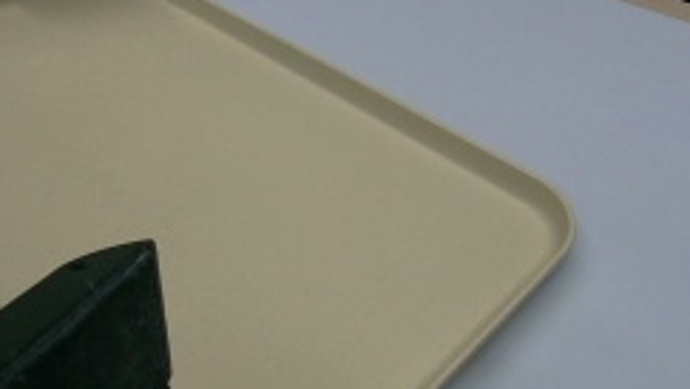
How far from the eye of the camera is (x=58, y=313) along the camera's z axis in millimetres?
71

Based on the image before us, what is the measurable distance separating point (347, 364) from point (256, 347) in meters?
0.034

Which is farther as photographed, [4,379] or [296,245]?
[296,245]

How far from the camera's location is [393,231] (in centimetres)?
26.9

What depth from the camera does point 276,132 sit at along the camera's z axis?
322 millimetres

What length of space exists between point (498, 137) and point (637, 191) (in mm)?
76

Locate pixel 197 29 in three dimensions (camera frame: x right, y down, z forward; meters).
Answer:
(-0.091, -0.102, 0.402)

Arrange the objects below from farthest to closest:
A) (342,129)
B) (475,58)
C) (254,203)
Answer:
(475,58) > (342,129) > (254,203)

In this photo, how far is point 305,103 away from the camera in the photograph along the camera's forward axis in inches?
13.44

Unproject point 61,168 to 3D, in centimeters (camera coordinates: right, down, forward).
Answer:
(-13.0, -1.1, 30.0)

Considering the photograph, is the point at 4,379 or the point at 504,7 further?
the point at 504,7

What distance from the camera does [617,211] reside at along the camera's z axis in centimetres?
28.0

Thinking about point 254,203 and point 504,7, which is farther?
point 504,7

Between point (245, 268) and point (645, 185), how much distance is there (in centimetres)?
19.7

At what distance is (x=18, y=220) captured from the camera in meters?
0.275

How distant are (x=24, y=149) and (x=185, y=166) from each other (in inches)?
3.07

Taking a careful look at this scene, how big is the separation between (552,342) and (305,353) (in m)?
0.093

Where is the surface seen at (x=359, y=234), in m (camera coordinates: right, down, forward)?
(0.007, 0.017, 0.268)

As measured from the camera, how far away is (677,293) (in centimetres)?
24.3

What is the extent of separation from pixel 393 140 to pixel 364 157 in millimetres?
20

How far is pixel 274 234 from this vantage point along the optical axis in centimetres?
26.8

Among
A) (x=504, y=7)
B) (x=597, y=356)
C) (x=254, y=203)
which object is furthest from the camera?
(x=504, y=7)

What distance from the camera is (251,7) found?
17.01 inches
